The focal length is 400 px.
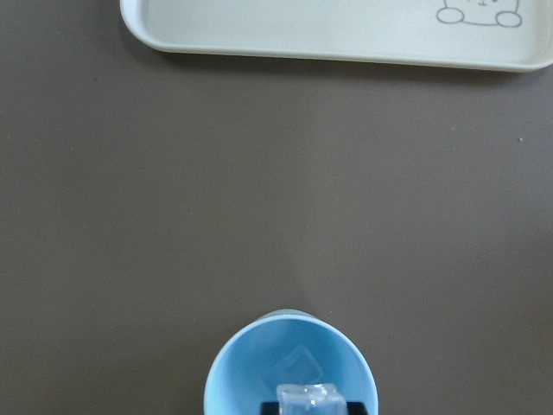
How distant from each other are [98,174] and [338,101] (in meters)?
0.17

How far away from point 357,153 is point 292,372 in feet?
0.49

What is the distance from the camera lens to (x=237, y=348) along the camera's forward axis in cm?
21.8

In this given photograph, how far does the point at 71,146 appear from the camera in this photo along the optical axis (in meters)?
0.27

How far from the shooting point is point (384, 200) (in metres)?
0.27

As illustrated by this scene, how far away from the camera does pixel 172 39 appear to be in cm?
27.8

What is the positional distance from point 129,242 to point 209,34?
153mm

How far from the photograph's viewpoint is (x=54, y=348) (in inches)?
10.21

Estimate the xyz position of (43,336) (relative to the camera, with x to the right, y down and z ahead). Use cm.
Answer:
(-15.3, 8.5, 26.0)

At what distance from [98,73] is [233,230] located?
0.14 metres

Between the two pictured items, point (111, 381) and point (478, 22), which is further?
point (478, 22)

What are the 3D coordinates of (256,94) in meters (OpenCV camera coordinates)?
(-0.015, -0.077, 0.276)

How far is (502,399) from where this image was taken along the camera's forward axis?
0.840 ft

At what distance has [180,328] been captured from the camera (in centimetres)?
26.0

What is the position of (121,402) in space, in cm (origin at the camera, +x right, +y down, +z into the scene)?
(-10.0, 12.6, 25.6)

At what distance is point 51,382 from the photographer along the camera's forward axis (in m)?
0.26

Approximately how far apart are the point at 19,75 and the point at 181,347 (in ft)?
0.72

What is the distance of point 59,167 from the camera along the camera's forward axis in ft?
0.89
